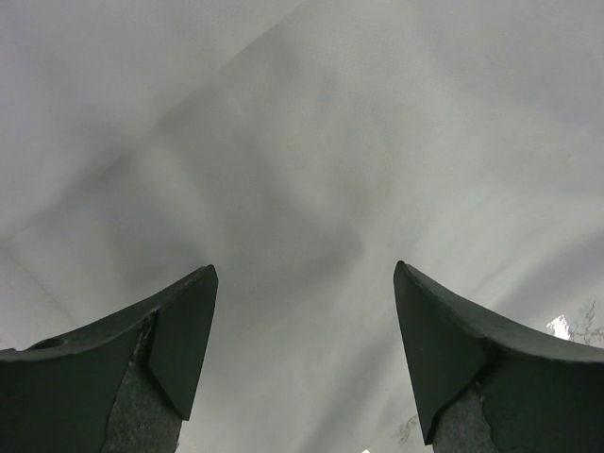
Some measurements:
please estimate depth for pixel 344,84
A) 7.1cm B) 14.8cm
B)
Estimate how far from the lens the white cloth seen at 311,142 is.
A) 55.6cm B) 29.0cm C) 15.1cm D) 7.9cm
C)
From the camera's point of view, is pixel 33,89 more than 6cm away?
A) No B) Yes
B)
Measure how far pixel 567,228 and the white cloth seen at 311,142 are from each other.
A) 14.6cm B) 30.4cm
A)
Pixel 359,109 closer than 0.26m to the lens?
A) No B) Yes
B)
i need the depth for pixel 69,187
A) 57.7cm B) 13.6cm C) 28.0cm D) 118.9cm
B)
